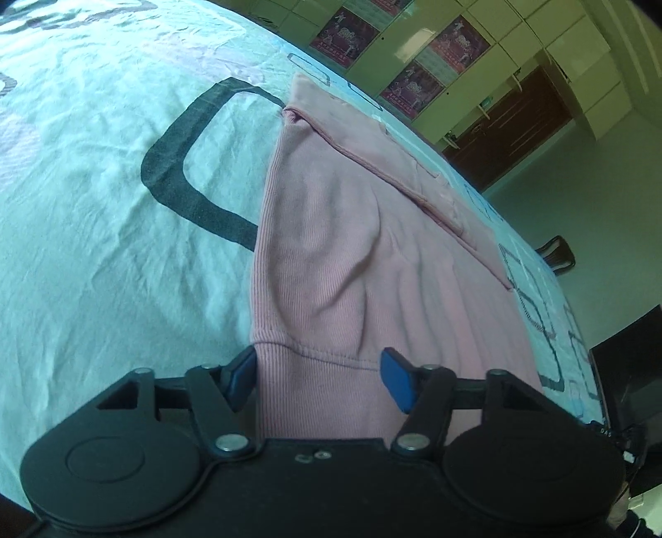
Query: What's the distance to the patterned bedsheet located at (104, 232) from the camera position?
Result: 12.3 cm.
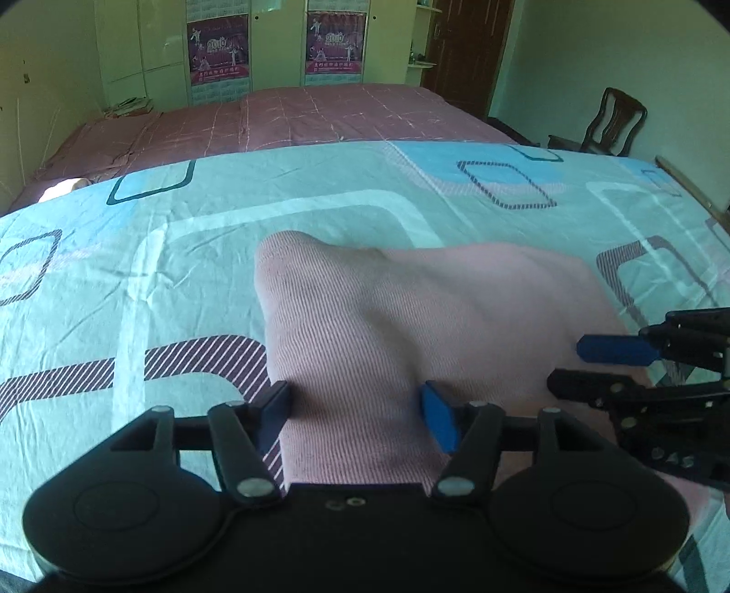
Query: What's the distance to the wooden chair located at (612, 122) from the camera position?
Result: 160.6 cm.
